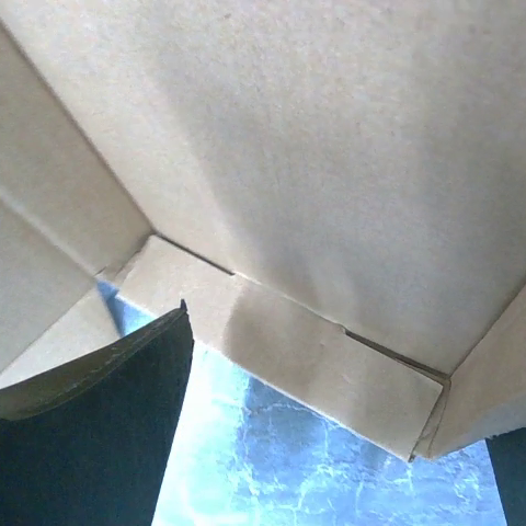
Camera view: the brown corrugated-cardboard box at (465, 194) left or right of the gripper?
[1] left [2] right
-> [2]
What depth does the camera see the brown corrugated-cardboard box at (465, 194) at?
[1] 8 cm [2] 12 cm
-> [1]
